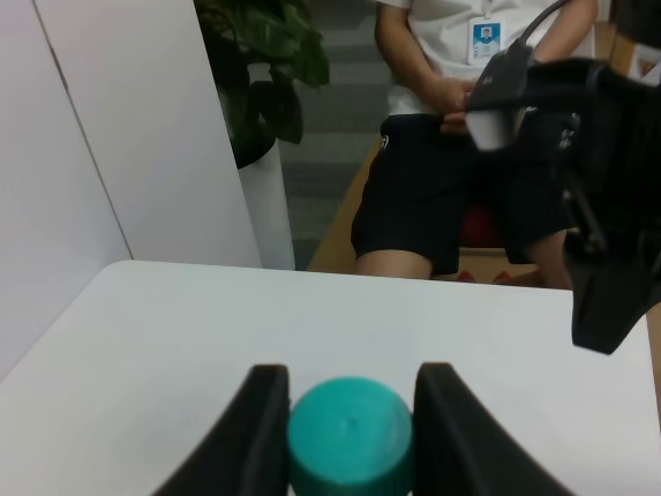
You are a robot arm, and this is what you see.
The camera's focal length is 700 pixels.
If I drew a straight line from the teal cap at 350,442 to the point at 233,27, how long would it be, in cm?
Estimated: 128 centimetres.
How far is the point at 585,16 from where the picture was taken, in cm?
Looks like 129 centimetres.
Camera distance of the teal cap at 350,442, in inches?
Roughly 4 inches.
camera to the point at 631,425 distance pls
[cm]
It's roughly 54 centimetres from the lens.
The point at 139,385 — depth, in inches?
25 inches or so.
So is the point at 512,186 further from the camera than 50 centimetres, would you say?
Yes
